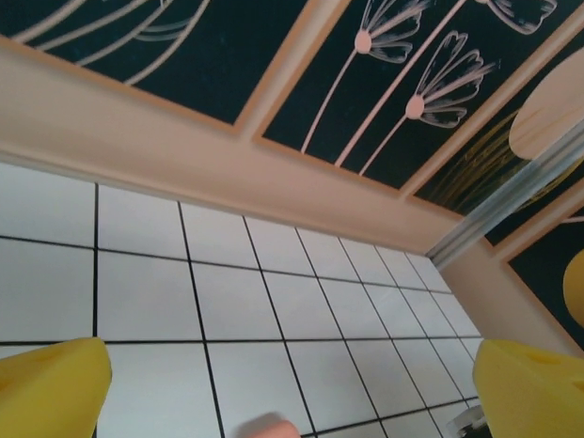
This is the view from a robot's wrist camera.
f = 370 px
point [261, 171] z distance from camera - 21.3in
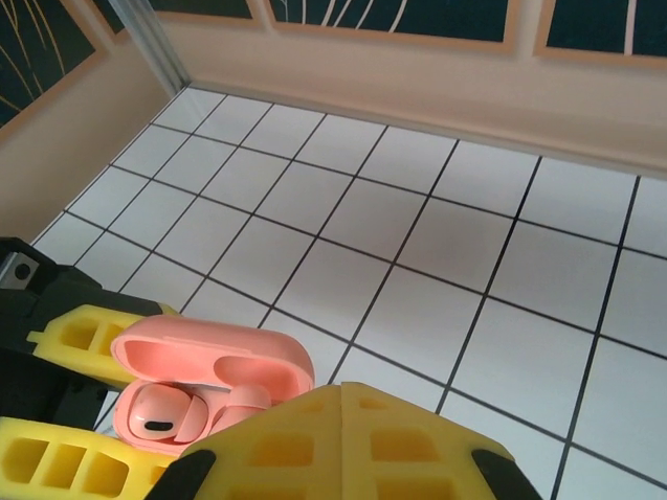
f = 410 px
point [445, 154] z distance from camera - 20.5in
